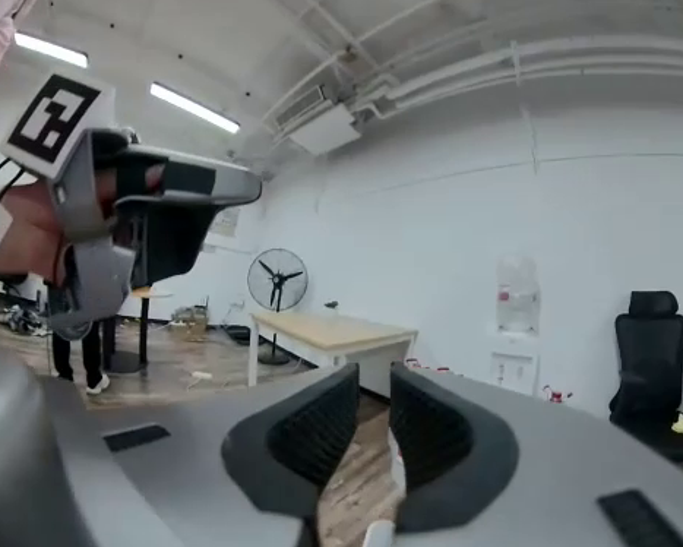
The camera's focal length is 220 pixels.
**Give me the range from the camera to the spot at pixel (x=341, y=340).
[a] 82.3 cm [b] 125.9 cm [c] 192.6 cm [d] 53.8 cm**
b

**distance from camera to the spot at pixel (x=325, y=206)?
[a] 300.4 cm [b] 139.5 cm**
a

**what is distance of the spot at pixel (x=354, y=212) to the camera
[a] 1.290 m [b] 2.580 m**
b

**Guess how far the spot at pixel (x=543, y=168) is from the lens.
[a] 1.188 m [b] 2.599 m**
a

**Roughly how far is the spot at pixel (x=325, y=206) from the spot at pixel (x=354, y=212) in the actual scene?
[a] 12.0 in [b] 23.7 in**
b

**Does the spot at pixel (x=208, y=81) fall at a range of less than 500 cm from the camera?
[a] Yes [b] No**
a

